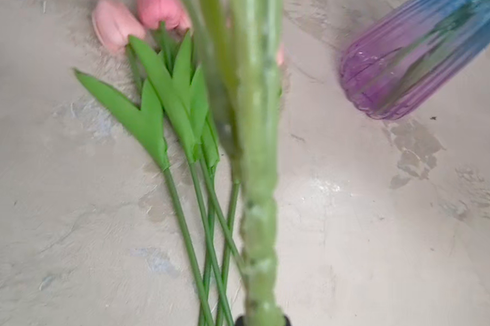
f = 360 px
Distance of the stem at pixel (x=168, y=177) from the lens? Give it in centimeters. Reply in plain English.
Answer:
The camera is separated from the stem at pixel (x=168, y=177) by 29.4 cm.
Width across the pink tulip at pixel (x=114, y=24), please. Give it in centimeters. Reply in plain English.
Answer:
A gripper closing on the pink tulip at pixel (x=114, y=24) needs an opening of about 3.4 cm.
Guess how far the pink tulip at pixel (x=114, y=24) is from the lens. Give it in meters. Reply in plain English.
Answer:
From the viewpoint of this photo, the pink tulip at pixel (x=114, y=24) is 0.298 m away.
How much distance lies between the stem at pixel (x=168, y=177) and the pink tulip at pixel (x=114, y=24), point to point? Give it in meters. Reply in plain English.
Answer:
The real-world distance between the stem at pixel (x=168, y=177) and the pink tulip at pixel (x=114, y=24) is approximately 0.127 m.
